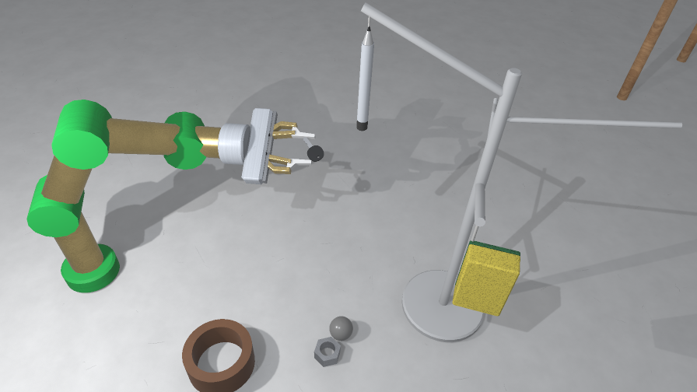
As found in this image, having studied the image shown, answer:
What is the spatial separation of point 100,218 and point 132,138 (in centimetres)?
34.4

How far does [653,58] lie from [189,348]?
164.5 cm

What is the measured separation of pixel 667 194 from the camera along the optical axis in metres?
1.112

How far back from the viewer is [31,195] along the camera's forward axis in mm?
1030

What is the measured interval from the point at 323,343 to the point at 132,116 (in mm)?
819

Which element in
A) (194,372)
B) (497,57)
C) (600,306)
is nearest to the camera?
(194,372)

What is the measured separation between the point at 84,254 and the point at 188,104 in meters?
0.582

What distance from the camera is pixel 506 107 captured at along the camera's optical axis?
0.567m

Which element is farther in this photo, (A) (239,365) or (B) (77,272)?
(B) (77,272)

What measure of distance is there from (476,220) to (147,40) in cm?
135.3

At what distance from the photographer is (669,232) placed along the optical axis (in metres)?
1.024

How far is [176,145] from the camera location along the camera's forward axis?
0.798 metres

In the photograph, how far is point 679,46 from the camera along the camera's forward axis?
1654mm

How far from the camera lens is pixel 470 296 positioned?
630 mm

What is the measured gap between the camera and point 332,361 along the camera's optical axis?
77.5 cm

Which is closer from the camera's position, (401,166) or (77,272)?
(77,272)

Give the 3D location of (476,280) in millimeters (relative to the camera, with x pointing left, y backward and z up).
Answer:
(-160, -605, -105)

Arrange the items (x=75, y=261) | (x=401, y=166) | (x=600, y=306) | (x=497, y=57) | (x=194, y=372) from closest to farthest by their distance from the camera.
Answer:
(x=194, y=372) → (x=75, y=261) → (x=600, y=306) → (x=401, y=166) → (x=497, y=57)

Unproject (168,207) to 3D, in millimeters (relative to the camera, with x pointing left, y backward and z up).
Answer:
(379, -1021, -24)

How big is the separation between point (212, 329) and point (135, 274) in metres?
0.226

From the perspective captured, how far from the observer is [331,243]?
967 mm

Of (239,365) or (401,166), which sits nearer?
(239,365)

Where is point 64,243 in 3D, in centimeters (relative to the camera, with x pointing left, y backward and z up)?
(46.5, -79.3, -7.7)
